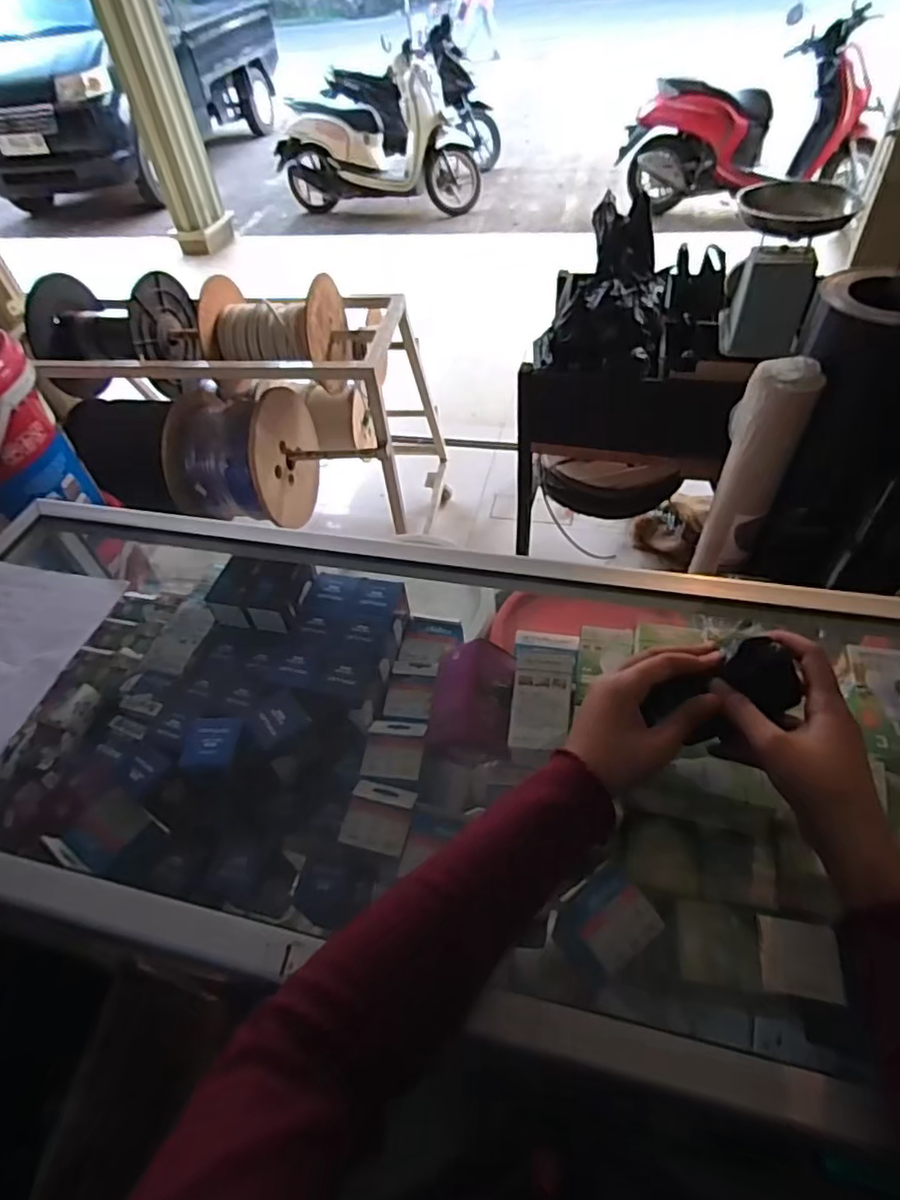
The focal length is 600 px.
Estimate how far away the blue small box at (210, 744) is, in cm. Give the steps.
Endpoints: (182, 743), (238, 743)
Actual size ~ 5.4 cm
Apparent size = 238 - 182 = 56 px
Depth = focal length * actual size / apparent size = 600 * 5.4 / 56 = 57.9 cm
